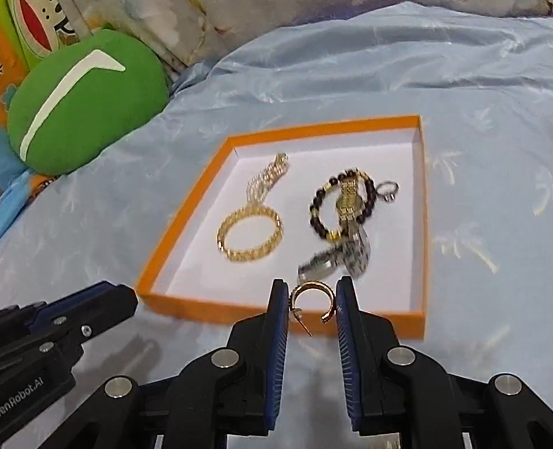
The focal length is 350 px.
How far back from the lens is the spot at (250, 237)? Answer in a sentence. The depth of the spot at (250, 237) is 29.7 cm.
Distance of the spot at (30, 93) from the lens? Answer in a sentence. The distance from the camera to the spot at (30, 93) is 54.2 cm.
Going by depth from the camera, is the spot at (418, 272) the nearer one relative to the spot at (93, 173)? Answer yes or no. yes
The spot at (459, 106) or the spot at (163, 391), farther from camera? Answer in a sentence. Between the spot at (163, 391) and the spot at (459, 106), the one that lies farther from the camera is the spot at (459, 106).
the spot at (267, 233) further than 20 cm from cam
Answer yes or no. yes
